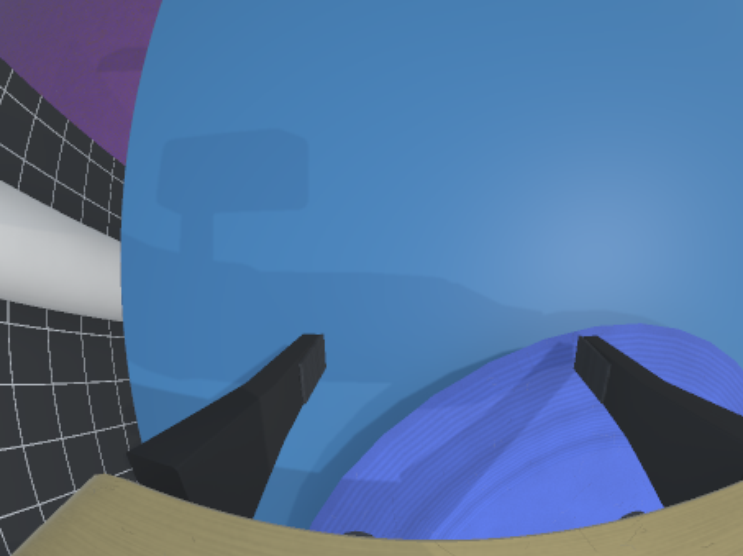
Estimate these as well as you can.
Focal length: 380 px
fingertips → the spot at pixel (363, 392) (cm): 4.0
sideways alignment to the spot at pixel (150, 120) (cm): left 15.4
the spot at pixel (150, 120) depth (cm): 15.8
Up or down in image to aim the jaws at the spot at pixel (150, 120): up
